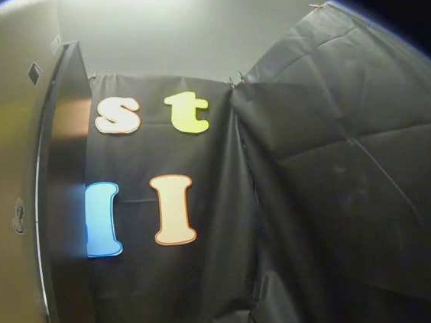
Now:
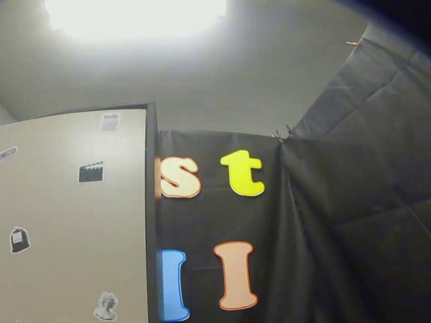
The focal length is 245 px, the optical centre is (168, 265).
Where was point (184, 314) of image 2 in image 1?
[116, 249]
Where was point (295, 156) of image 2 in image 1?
[244, 98]
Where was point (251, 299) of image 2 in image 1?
[190, 234]
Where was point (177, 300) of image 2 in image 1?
[109, 233]
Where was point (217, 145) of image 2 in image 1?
[162, 87]
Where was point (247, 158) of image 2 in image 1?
[193, 99]
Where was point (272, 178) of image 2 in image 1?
[219, 118]
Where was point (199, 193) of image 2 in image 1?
[138, 129]
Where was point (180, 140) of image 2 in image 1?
[124, 82]
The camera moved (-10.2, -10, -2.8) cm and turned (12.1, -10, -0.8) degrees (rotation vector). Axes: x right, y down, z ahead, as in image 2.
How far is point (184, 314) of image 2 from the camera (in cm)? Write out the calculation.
Same point in image 1: (116, 249)
Lens distortion: too large to triangulate
Estimated depth ≈ 94.9 cm
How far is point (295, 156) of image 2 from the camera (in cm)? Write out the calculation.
Same point in image 1: (244, 98)
Lens distortion: too large to triangulate
Estimated depth ≈ 108.1 cm
